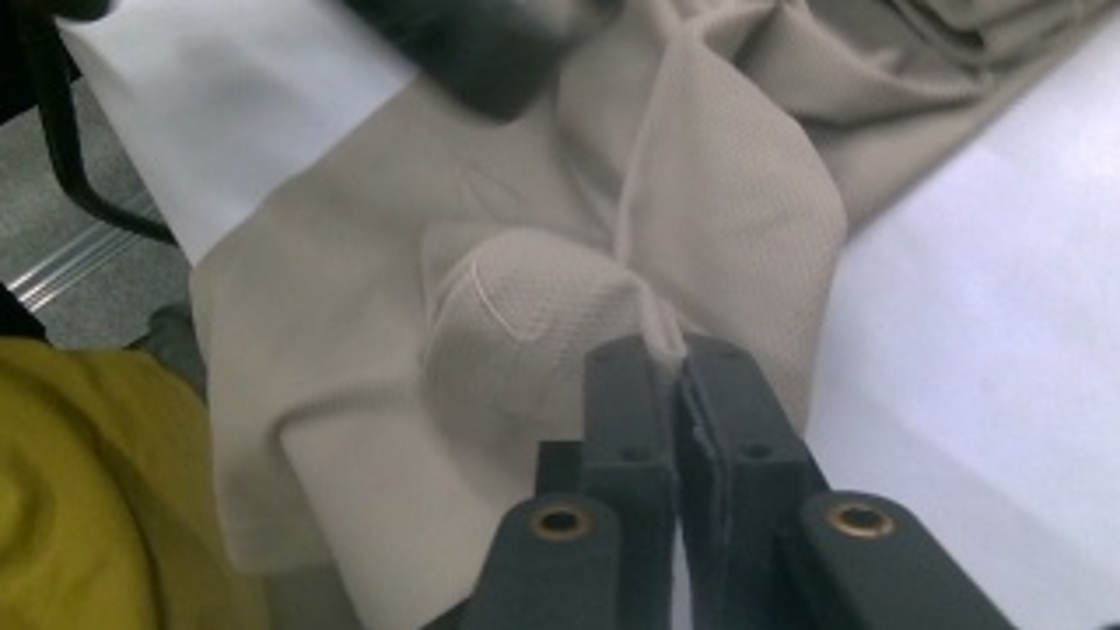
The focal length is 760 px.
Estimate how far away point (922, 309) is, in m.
0.139
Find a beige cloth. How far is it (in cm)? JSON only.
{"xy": [442, 358], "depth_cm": 12.7}
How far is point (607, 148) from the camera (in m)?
0.152
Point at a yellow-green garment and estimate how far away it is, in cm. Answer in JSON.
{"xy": [61, 624], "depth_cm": 21.7}
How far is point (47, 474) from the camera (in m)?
0.257
